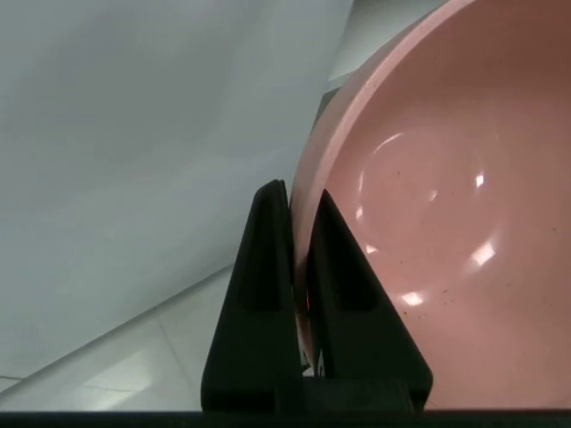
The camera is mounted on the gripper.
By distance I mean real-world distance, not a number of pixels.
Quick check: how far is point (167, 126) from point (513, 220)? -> 0.201 m
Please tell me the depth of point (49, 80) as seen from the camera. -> 0.175 m
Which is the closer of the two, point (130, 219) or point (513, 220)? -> Point (513, 220)
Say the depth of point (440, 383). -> 0.152 m
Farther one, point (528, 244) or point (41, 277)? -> Point (41, 277)
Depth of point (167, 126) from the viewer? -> 0.249 m
